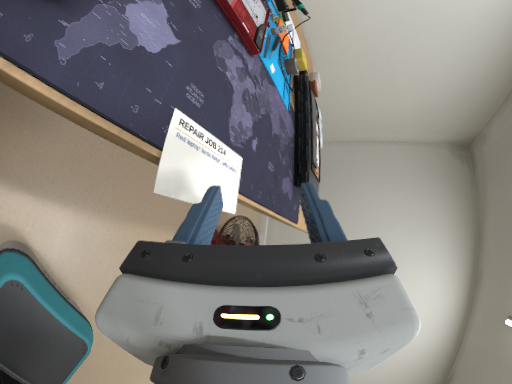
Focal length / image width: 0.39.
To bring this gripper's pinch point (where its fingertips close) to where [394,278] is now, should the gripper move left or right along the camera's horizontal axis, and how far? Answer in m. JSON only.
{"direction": "right", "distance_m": 0.044}

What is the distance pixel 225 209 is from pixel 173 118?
0.120 metres

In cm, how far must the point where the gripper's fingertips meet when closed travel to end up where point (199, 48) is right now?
17.2

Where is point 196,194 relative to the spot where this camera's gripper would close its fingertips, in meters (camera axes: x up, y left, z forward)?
(0.000, 0.061, 0.021)

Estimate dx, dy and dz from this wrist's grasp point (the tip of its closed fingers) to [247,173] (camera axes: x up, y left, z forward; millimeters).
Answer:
(28, 16, 116)

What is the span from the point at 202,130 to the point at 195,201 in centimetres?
7.2

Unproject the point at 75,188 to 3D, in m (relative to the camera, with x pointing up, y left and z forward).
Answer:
(0.014, 0.715, 0.554)

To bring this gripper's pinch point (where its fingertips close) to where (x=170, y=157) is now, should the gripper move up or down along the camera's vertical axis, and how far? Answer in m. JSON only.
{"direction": "up", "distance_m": 0.031}

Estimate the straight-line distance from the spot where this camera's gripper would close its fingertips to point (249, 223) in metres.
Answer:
1.089

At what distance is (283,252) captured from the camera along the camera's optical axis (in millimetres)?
72

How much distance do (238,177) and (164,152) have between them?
0.400ft

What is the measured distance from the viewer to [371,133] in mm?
1741

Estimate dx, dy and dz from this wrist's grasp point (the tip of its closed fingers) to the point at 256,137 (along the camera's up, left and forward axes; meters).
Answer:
(0.088, 0.003, 0.141)

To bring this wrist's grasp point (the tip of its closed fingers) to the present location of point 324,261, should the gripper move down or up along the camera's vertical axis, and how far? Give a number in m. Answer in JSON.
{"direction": "down", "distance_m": 0.023}

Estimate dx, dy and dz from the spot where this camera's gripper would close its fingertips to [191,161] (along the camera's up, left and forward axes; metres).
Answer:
(0.031, 0.064, 0.013)

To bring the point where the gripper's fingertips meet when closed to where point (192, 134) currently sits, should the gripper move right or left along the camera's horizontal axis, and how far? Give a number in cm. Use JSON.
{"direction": "left", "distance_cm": 6.4}

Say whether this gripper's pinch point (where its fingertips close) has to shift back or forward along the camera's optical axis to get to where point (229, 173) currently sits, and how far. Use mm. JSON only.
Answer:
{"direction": "forward", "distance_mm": 73}

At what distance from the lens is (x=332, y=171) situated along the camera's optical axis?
198.0 centimetres

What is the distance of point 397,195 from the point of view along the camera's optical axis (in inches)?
63.92

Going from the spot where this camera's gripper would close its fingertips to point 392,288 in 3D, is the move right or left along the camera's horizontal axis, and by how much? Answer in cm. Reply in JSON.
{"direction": "right", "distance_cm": 4.1}
